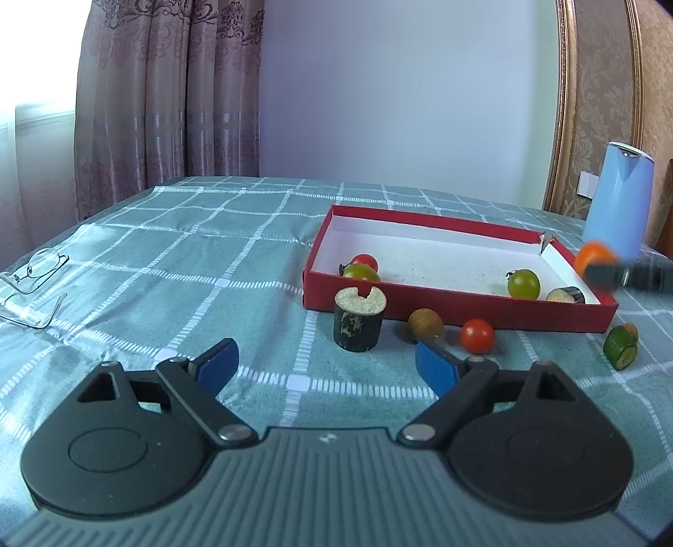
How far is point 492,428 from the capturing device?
5.7 centimetres

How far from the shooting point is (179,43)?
0.715 meters

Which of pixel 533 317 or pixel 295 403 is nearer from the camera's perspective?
pixel 295 403

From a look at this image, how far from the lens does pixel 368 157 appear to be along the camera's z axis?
119.3 centimetres

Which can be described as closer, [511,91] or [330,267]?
[330,267]

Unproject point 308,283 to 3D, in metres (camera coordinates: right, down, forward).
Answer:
(-0.014, 0.013, 0.237)

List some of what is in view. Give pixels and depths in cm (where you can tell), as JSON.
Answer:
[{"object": "orange", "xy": [593, 256]}, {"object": "brown longan", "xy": [425, 324], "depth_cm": 21.2}, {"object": "dark cut cylinder", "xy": [359, 317], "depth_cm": 19.7}, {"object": "red box", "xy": [454, 309], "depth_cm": 22.7}, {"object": "light blue kettle", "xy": [618, 204]}, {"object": "red tomato", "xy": [364, 261]}]

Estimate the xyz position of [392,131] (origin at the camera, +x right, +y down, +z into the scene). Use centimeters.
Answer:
(25.0, -52.6, 111.8)

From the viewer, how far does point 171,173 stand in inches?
33.75

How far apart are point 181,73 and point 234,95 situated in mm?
352

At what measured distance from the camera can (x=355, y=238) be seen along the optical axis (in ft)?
1.267

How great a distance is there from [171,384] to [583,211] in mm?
1287

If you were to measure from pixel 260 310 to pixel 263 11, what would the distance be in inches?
56.48

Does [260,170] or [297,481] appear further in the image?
[260,170]

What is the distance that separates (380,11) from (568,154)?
888mm

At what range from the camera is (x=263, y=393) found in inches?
6.55

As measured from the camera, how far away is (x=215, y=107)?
42.86 inches

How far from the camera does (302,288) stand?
275 mm
